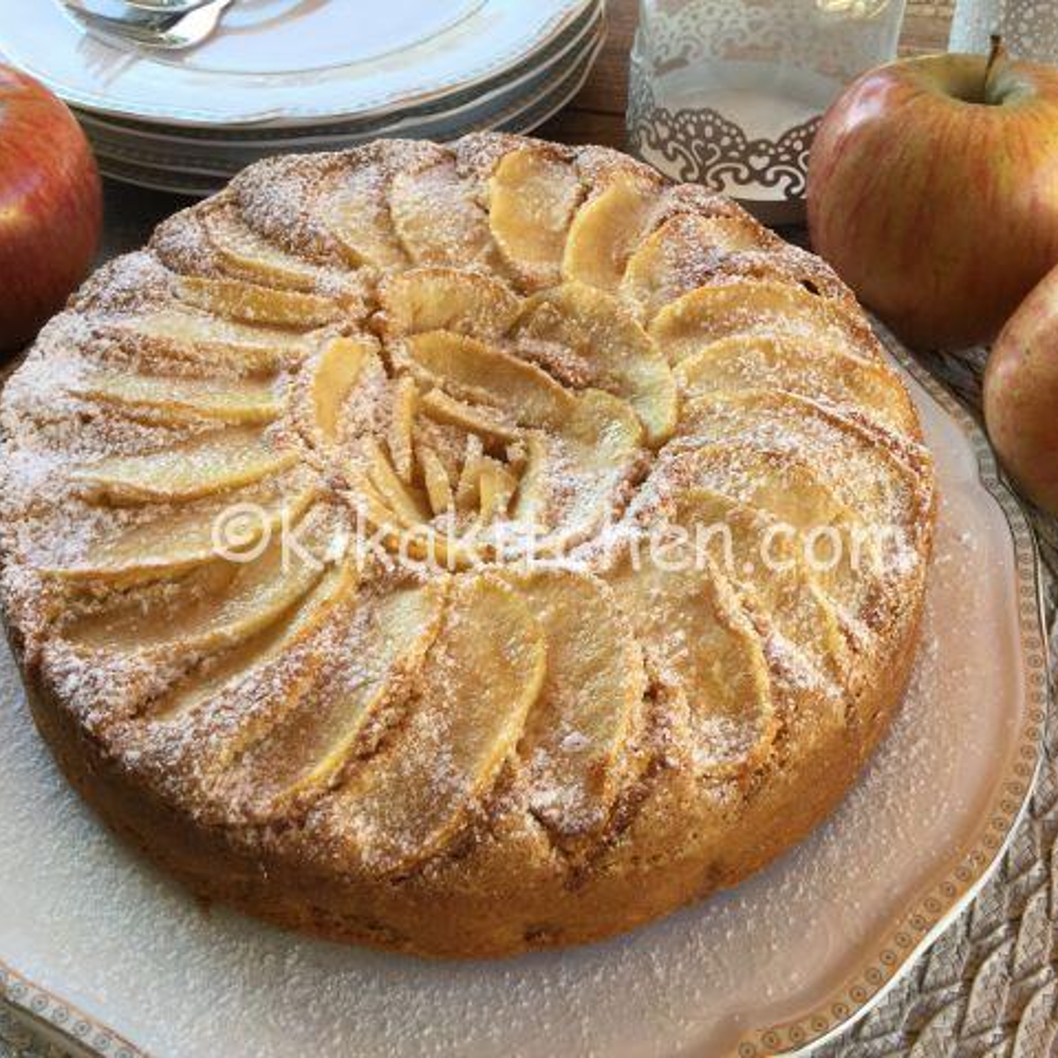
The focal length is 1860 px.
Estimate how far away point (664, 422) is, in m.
0.472
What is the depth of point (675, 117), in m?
0.614
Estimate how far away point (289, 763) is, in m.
0.415
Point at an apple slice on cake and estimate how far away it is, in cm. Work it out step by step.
Position in the image: (580, 699)
Endpoints: (578, 571), (580, 834)
Size in the image = √((580 − 578)² + (834 − 571)²) = 263 px
Physical size ≈ 5.9 cm
Depth = focal length × physical size / size in the image = 1860 × 5.9 / 263 = 41.7 cm
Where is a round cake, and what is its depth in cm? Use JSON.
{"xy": [459, 545], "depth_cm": 44.7}
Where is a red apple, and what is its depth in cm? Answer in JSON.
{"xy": [957, 188], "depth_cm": 53.7}
